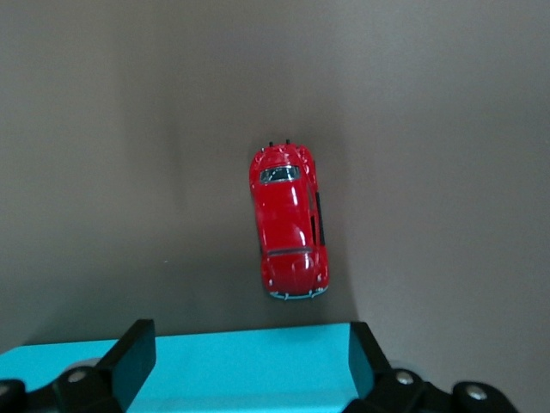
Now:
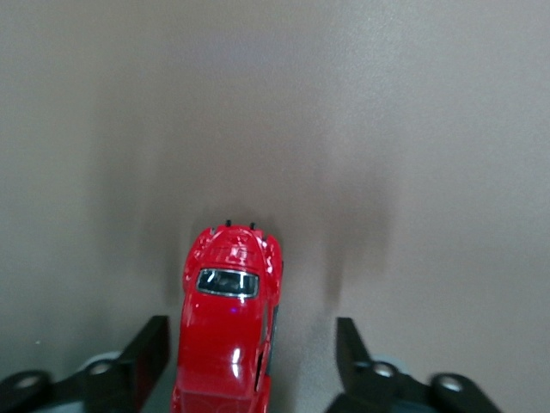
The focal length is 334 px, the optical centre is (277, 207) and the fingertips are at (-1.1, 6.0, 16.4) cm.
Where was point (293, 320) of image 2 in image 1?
[332, 200]
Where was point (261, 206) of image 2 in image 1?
[290, 127]
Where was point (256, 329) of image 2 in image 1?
[304, 200]
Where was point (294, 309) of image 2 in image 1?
[331, 191]
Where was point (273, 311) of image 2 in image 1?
[315, 194]
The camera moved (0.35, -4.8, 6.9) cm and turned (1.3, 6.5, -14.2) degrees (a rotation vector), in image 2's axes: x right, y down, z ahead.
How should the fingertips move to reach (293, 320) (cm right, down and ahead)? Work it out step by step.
Same point in image 1: (332, 200)
Lens distortion: small
With the camera's turn undone = (332, 200) rotated by (-1.3, -6.5, 14.2) degrees = (293, 216)
Disparity in y = 216 - 320 = -104 px
Pixels from centre = 216 - 207 = 9 px
Depth = (focal length · move down - pixels from centre · move ahead) / disparity = (334 · (-4.8) - 9 · 6.9) / (-104) = (-1603.2 - 62.1) / (-104) = -1665.3 / (-104) = 16.0 cm
Right of the camera = (x - centre x) · depth / focal length = (293 - 277) · 16.0 / 334 = 0.8 cm
Down from the camera = (y - centre y) · depth / focal length = (320 - 207) · 16.0 / 334 = 5.4 cm
From the fingertips = (right, down, depth) - fingertips = (0.8, 5.4, 16.0) - (-1.1, 6.0, 16.4) = (1.9, -0.6, -0.4) cm
Between the fingers? yes
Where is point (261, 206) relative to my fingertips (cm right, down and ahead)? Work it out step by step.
Same point in image 1: (290, 127)
Lens distortion: small
With the camera's turn undone = (290, 127) rotated by (-1.3, -6.5, 14.2) degrees = (271, 136)
Disparity in y = 136 - 206 = -70 px
Pixels from centre = 136 - 207 = -71 px
Depth = (focal length · move down - pixels from centre · move ahead) / disparity = (334 · (-4.8) - (-71) · 6.9) / (-70) = (-1603.2 - (-489.9)) / (-70) = -1113.3 / (-70) = 15.9 cm
Right of the camera = (x - centre x) · depth / focal length = (261 - 277) · 15.9 / 334 = -0.8 cm
Down from the camera = (y - centre y) · depth / focal length = (206 - 207) · 15.9 / 334 = 0.0 cm
From the fingertips = (right, down, depth) - fingertips = (-0.8, 0.0, 15.9) - (-1.1, 6.0, 16.4) = (0.3, -6.0, -0.5) cm
Between the fingers? no
